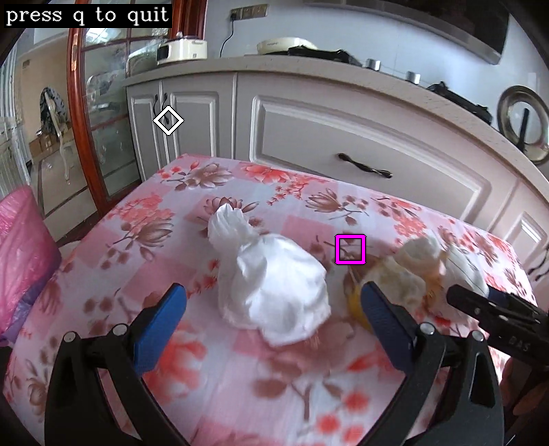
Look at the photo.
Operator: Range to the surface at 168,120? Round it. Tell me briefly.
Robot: Somewhere near 66 cm.
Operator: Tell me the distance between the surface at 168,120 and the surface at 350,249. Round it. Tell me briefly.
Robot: Approximately 78 cm.
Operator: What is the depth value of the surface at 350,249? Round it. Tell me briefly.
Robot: Maybe 21 cm.
